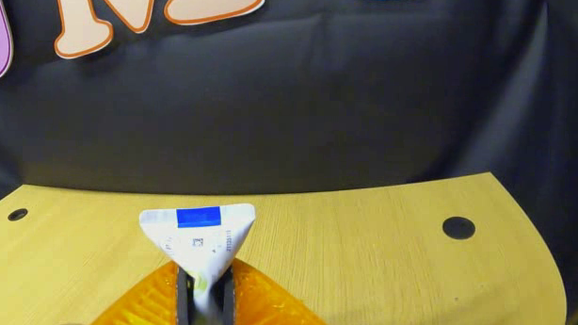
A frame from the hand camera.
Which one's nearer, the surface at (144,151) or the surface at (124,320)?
The surface at (124,320).

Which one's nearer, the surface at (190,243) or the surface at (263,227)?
The surface at (190,243).

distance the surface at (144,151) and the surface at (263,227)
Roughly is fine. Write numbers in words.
Twenty-six centimetres.

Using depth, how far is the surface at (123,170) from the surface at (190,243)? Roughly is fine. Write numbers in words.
Forty-eight centimetres.

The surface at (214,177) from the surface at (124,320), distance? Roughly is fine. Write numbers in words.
Forty-five centimetres.

